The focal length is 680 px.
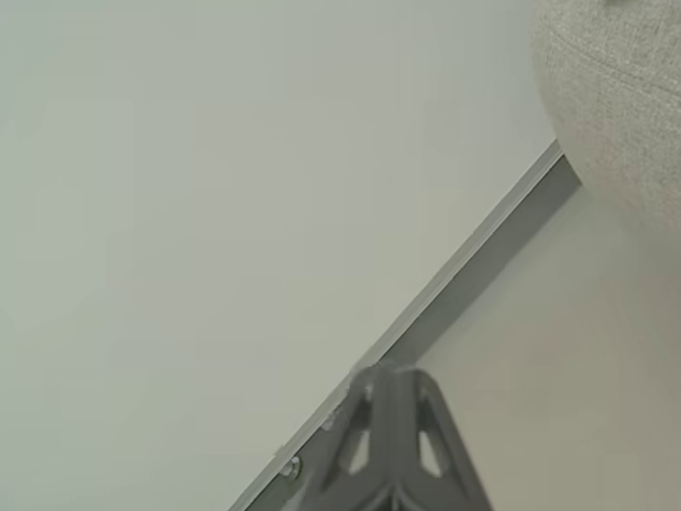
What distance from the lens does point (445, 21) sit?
665 mm

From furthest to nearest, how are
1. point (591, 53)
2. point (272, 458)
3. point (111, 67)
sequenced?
point (272, 458) → point (111, 67) → point (591, 53)

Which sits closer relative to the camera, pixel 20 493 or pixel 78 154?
pixel 78 154

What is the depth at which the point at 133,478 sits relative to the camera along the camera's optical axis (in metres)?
0.85

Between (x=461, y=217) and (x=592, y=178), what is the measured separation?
1.271 ft

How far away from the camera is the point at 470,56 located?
684 millimetres

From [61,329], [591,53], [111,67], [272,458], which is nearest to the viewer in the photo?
[591,53]

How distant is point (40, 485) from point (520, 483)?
0.58 meters

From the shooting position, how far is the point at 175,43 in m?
0.63

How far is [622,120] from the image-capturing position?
0.997ft

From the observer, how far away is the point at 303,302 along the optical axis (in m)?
0.78

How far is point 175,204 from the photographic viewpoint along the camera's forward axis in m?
0.69

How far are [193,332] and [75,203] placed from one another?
182 millimetres

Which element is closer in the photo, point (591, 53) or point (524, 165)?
point (591, 53)

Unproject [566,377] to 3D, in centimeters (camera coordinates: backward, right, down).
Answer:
(-66.8, 22.8, 12.0)

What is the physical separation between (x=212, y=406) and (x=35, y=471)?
0.23m

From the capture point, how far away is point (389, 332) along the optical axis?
2.685 ft

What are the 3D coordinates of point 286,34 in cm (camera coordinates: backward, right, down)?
(-64.4, -4.6, -19.0)

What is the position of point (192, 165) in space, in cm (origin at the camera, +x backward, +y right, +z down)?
(-68.2, -14.0, -8.3)

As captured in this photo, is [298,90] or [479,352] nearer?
[298,90]

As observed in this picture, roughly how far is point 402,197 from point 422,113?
87 mm

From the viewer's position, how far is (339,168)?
2.333 feet

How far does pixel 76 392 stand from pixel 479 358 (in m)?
0.46
